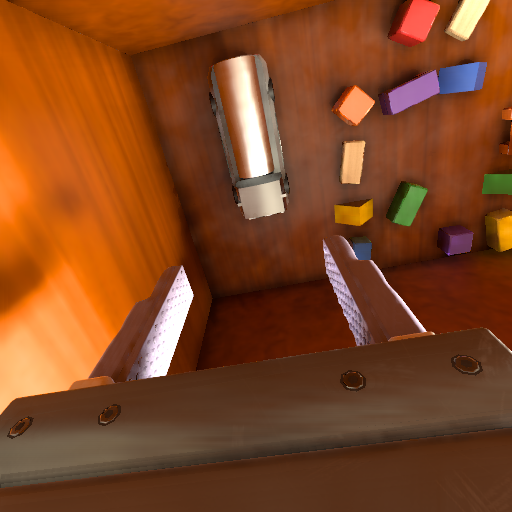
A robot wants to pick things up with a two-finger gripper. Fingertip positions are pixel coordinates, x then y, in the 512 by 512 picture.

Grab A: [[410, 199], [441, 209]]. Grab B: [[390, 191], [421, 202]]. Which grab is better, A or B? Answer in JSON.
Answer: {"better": "B", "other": "finger_hits_object"}

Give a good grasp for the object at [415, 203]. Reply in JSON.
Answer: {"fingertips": [[377, 215], [430, 189]]}

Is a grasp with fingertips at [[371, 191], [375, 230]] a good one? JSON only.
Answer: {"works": false, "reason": "slips"}

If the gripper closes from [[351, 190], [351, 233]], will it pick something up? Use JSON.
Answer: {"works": true}

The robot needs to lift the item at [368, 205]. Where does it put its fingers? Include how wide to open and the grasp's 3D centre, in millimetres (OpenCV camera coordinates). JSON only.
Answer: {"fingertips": [[354, 195], [355, 227]], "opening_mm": 54, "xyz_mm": [156, -69, 456]}

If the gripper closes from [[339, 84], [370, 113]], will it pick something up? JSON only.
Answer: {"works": true}

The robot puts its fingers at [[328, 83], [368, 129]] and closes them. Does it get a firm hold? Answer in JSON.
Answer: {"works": true}

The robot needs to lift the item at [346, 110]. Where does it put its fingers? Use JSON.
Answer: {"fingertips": [[333, 92], [366, 119]]}

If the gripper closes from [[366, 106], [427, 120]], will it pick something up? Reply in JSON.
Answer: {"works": false, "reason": "slips"}

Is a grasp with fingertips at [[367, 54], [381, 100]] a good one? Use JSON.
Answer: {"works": false, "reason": "finger_hits_object"}

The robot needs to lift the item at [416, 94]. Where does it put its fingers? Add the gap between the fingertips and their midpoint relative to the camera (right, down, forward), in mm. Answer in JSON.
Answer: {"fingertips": [[400, 73], [408, 113]], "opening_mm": 50, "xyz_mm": [196, -214, 382]}

